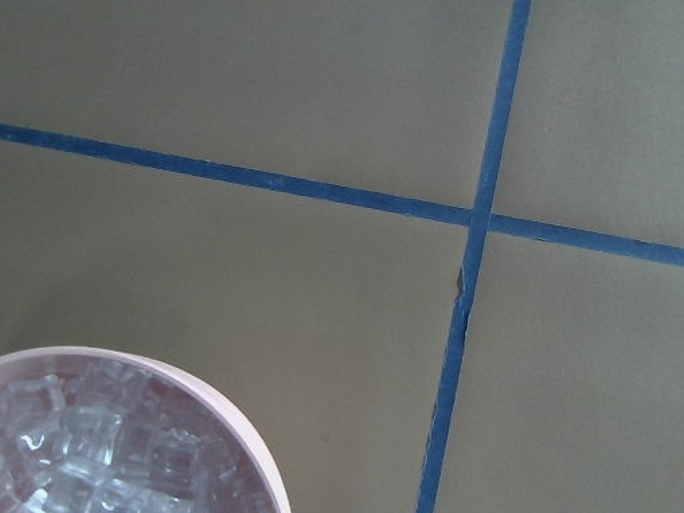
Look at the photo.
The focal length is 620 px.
Estimate the distance from the camera to the point at <113, 181>. Give it in mm. A rough figure will do. approx. 378 mm
Compare the depth of the point at <160, 134> and the point at <167, 489>. Which is farther? the point at <160, 134>
Would the point at <664, 426> be more than 200 mm from the camera in this shot? yes
Depth reading at the point at <88, 262> (mm)? A rough figure will do. approx. 378 mm
depth of the point at <383, 89>
Give it in mm. A rough figure will do. approx. 360 mm
Find the depth of the point at <351, 32>. Give it in mm. A rough figure will do. approx. 363 mm
how far the point at <88, 262> from the point at <664, 426>
Give it in mm. A rough figure will do. approx. 344 mm
